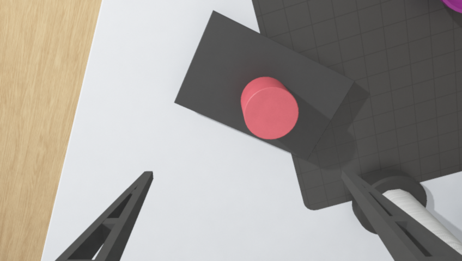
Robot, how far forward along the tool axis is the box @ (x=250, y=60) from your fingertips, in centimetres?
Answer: 19.2 cm.
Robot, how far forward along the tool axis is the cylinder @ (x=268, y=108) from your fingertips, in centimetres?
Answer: 14.1 cm.
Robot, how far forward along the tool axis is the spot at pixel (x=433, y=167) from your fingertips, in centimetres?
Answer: 22.2 cm.
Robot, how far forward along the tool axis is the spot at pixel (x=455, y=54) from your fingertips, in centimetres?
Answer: 22.1 cm.
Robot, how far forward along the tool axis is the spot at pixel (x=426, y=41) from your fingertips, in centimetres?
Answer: 22.0 cm.
